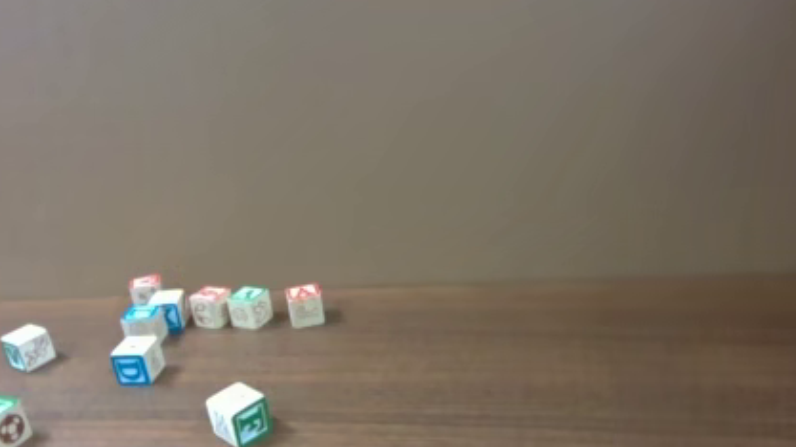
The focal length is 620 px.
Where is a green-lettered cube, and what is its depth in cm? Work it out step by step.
Pixel: (239, 411)
Opposite edges: (227, 389), (253, 442)
Size in the image = sqrt((253 - 227)**2 + (442 - 389)**2) = 59 px
True size ~ 4.0 cm
Depth = focal length * true size / size in the image = 620 * 4.0 / 59 = 42.0 cm
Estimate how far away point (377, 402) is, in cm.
45.2
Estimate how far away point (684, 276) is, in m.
0.59
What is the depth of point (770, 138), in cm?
53.1
